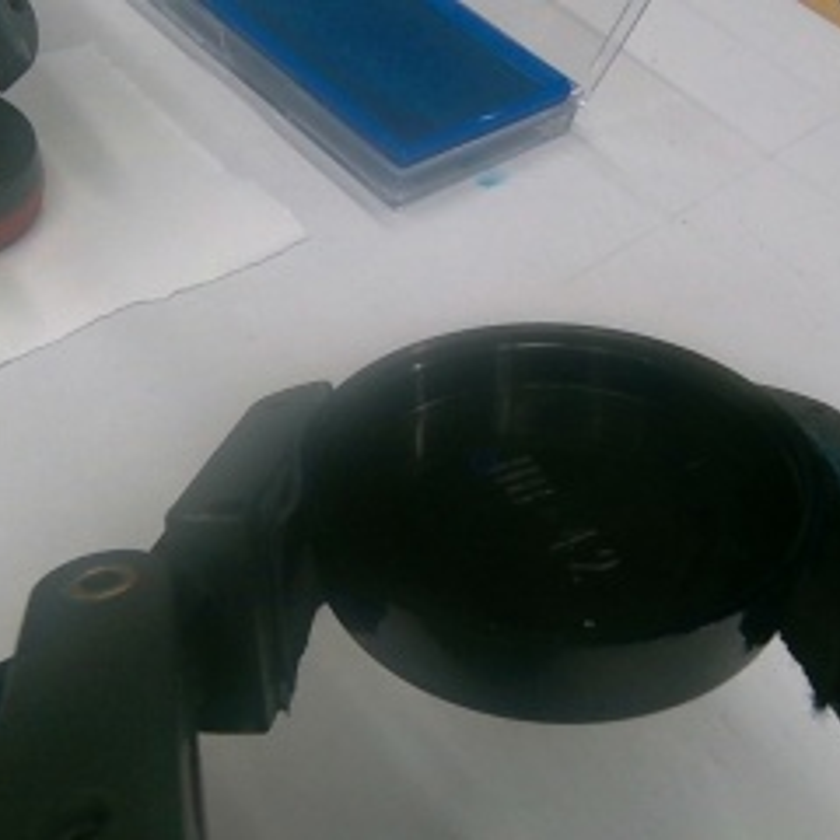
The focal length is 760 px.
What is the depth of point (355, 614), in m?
0.08
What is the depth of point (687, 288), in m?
0.24
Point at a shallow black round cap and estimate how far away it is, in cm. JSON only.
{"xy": [554, 481], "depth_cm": 10.4}
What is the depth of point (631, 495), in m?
0.10
